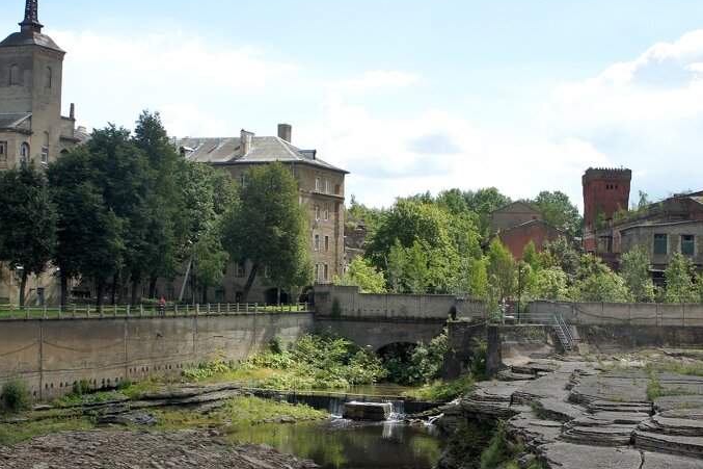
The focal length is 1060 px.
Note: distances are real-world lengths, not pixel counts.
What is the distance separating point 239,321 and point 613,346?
2322cm

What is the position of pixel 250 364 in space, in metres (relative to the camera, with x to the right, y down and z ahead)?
(-6.40, 8.24, 67.22)

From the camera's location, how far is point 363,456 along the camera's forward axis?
4524cm

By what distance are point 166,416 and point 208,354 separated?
14301mm

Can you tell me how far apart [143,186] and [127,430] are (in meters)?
26.2

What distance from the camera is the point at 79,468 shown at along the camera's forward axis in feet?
117

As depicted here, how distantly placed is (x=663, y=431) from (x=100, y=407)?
3156 cm

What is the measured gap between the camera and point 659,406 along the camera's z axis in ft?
97.0

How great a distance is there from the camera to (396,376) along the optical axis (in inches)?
2770

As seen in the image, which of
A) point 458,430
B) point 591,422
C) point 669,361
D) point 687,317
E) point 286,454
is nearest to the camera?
point 591,422

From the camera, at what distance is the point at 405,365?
2826 inches

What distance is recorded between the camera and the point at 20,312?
2013 inches

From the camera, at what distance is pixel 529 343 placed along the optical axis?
192 ft

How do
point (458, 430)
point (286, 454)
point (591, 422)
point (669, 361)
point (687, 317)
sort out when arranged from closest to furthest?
point (591, 422) < point (458, 430) < point (286, 454) < point (669, 361) < point (687, 317)

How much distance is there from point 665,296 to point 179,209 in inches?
1359

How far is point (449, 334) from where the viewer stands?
68.5 m

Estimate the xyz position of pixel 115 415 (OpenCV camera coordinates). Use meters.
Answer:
(-10.85, 8.32, 48.48)

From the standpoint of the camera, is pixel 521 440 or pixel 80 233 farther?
pixel 80 233

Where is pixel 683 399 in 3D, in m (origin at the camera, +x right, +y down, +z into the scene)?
(9.48, 4.72, 30.79)

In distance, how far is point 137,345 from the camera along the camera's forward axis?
58.1m

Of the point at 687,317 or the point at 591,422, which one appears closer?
the point at 591,422

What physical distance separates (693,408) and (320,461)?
18765mm

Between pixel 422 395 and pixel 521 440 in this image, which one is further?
pixel 422 395
